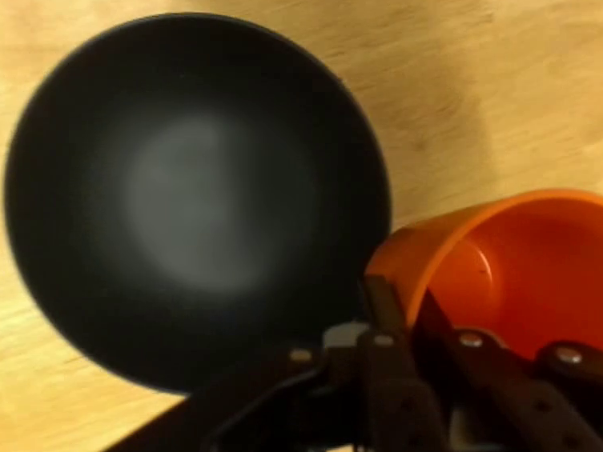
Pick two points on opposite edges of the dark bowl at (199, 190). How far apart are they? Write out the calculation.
Real span ≈ 16.4 cm
Edge pixels: (16, 262), (368, 125)
Span in pixels = sqrt((368 - 16)^2 + (262 - 125)^2) = 378 px
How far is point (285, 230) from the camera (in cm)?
32.4
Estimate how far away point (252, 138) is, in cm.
31.5
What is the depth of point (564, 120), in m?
0.319
